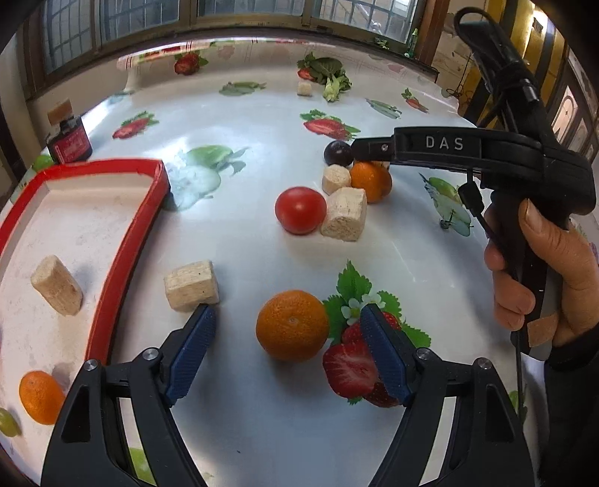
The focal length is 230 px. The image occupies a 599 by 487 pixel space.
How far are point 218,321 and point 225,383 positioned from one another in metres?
0.035

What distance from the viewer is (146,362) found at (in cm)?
6.4

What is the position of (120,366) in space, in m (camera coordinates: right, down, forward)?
(-0.065, 0.047, 0.063)

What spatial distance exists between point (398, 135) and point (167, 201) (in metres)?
0.175

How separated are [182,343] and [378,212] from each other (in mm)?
169

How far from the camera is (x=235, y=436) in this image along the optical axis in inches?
3.29

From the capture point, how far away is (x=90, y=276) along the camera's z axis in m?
0.117

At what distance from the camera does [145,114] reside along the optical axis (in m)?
0.261

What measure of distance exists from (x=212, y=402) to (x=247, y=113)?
0.307 meters

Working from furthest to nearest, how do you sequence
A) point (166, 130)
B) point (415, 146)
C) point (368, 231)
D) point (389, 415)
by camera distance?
1. point (166, 130)
2. point (368, 231)
3. point (415, 146)
4. point (389, 415)

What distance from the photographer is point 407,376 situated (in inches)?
2.43

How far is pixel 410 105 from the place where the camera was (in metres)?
0.418

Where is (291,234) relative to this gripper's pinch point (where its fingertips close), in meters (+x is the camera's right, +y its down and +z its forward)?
(0.003, -0.043, 0.028)

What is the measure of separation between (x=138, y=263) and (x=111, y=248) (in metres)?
0.029

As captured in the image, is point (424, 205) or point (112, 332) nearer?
point (112, 332)

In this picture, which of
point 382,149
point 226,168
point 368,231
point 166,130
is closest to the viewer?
point 382,149

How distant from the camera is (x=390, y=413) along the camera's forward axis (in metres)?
0.095

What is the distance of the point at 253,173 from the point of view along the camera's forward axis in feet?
0.627

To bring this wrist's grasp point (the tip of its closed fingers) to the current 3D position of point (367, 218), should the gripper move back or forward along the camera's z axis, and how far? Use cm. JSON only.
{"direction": "forward", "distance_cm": 4.5}

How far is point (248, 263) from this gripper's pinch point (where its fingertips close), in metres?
0.036

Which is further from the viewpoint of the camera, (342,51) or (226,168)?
(342,51)

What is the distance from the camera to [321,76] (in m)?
0.378

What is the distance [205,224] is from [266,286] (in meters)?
0.064

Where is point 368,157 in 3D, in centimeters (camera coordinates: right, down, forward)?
(6.2, -6.8, 16.0)

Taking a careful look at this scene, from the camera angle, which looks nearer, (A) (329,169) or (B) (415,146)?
(B) (415,146)

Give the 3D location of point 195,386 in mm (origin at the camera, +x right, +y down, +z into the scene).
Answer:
(-48, 73, 96)

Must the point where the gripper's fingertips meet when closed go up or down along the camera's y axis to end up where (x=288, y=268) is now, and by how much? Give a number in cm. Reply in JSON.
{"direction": "up", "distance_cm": 2.1}
